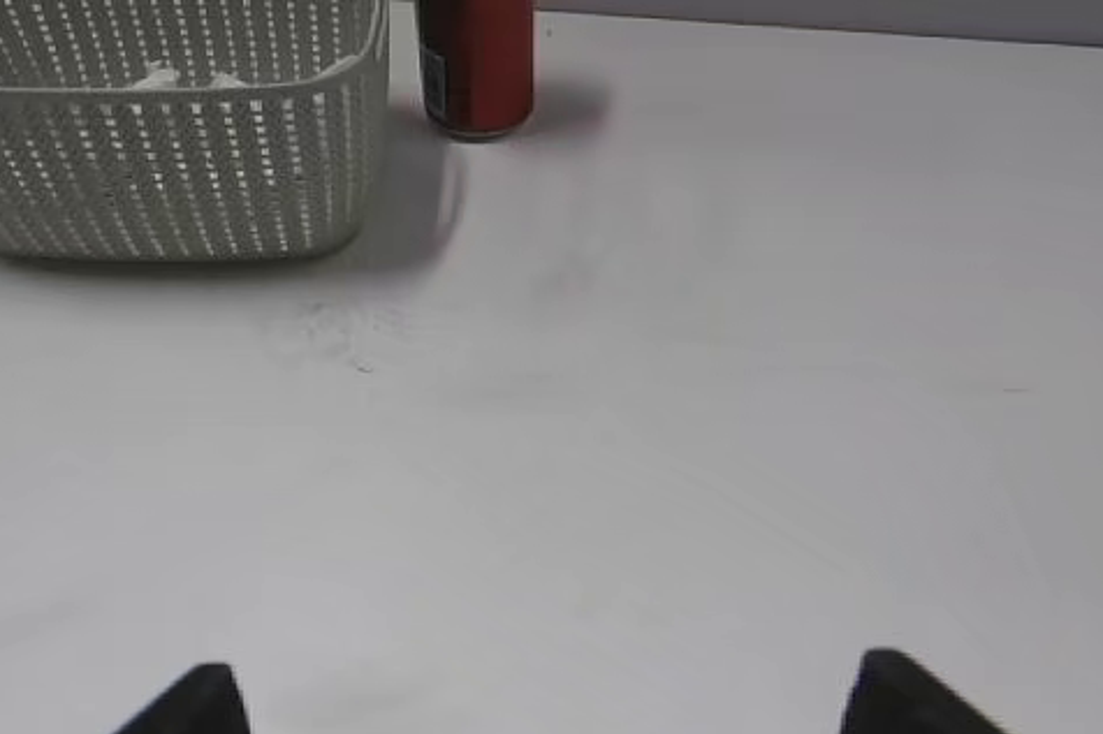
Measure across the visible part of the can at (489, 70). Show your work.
Physical size ≈ 5.3 cm
Endpoints: (422, 70), (534, 70)
Apparent size = 534 - 422 = 112 px
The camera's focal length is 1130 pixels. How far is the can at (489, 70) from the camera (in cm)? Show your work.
Distance from the camera = focal length × physical size / apparent size = 1130 × 5.3 / 112 = 53.5 cm
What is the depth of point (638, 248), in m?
0.506
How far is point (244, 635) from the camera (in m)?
0.371
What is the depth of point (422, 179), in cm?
54.0
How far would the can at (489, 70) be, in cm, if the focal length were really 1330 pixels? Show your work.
Distance from the camera = focal length × physical size / apparent size = 1330 × 5.3 / 112 = 62.9 cm
